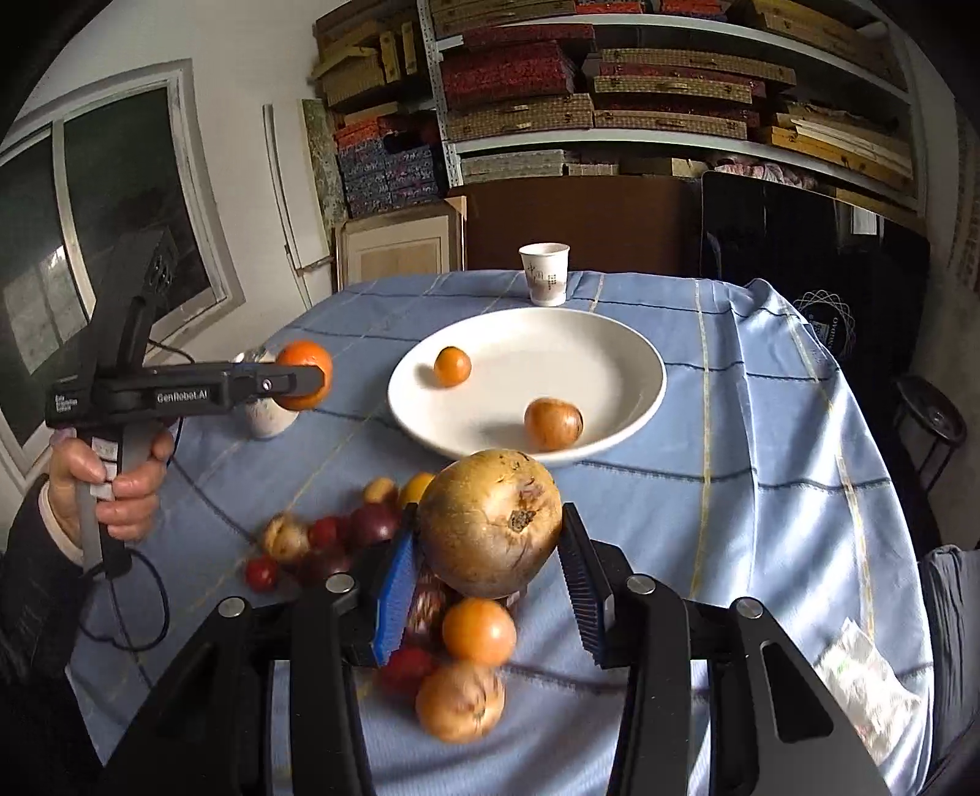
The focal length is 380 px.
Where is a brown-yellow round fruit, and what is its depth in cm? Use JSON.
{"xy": [490, 521], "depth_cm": 9.4}
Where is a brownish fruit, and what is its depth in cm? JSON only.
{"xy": [552, 422], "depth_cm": 26.5}
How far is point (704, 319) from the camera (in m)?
0.450
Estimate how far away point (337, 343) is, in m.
0.533
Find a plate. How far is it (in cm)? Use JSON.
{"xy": [587, 349], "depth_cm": 39.9}
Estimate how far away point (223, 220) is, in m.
1.024
